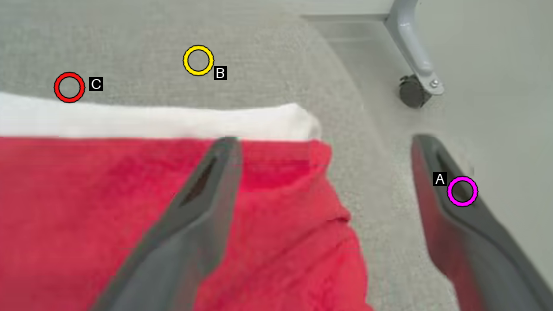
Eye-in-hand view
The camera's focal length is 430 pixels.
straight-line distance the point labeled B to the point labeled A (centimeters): 19.1
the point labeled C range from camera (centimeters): 21.1
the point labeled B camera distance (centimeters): 24.6
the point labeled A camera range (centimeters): 8.5
